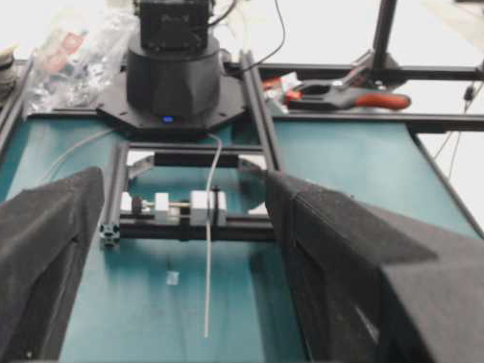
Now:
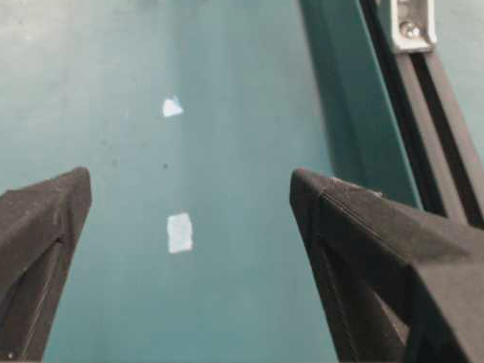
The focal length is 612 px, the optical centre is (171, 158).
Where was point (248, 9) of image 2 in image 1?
[224, 323]
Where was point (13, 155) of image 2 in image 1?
out of view
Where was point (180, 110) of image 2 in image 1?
out of view
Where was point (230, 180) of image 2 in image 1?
out of view
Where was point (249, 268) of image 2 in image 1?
out of view
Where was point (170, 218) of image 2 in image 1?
out of view
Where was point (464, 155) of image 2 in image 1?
out of view
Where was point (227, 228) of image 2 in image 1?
out of view
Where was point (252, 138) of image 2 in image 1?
out of view
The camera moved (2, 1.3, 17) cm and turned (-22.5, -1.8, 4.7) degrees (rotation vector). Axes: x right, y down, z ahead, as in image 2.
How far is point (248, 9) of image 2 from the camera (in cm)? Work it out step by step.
In image 1: (224, 323)
Lens distortion: small
With the camera's turn undone = (224, 323) rotated by (22.5, 1.8, -4.7) degrees = (245, 73)
Disparity in y = 73 − 9 = 64 px
Pixels from centre = 73 − 158 = -85 px
Depth = (focal length × move down − pixels from centre × move ahead) / disparity = (612 × 1.3 − (-85) × 17) / 64 = (795.6 − (-1445)) / 64 = 2240.6 / 64 = 35.0 cm
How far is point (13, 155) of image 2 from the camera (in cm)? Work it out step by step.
In image 1: out of view, so can't triangulate
Depth ≈ 29.3 cm
